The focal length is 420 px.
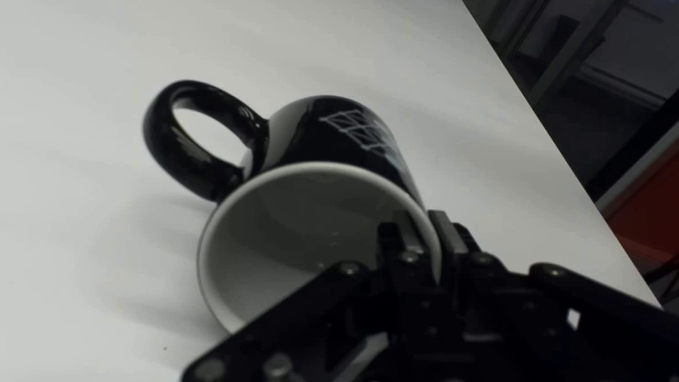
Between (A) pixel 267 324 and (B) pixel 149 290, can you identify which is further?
(B) pixel 149 290

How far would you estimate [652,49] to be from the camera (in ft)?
9.88

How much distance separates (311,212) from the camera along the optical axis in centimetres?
21.6

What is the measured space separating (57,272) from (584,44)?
3564 millimetres

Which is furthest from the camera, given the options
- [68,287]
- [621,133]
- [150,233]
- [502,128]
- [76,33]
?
[621,133]

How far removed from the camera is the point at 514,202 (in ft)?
1.20

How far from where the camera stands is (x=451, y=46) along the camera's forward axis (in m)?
0.70

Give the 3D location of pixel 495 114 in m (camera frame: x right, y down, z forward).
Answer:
(0.194, -0.095, 0.518)

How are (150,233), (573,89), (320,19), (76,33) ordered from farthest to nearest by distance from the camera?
(573,89)
(320,19)
(76,33)
(150,233)

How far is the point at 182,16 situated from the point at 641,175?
7.784ft

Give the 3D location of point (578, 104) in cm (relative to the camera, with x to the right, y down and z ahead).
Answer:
(180.5, -65.4, 314.3)

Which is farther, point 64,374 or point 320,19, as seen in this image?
point 320,19

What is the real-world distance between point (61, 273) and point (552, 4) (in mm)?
3909

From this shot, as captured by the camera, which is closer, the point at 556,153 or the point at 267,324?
the point at 267,324

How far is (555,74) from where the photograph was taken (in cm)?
312.1

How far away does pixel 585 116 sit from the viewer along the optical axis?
303.4cm

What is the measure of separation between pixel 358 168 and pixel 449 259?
42mm

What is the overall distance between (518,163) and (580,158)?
2536 millimetres

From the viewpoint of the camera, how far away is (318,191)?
0.21 metres

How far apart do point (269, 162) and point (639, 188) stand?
2484 mm

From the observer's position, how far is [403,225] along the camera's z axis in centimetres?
15.4

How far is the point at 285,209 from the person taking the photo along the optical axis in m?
0.21

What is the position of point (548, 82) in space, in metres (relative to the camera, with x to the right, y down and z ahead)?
(1.585, -0.819, 3.153)
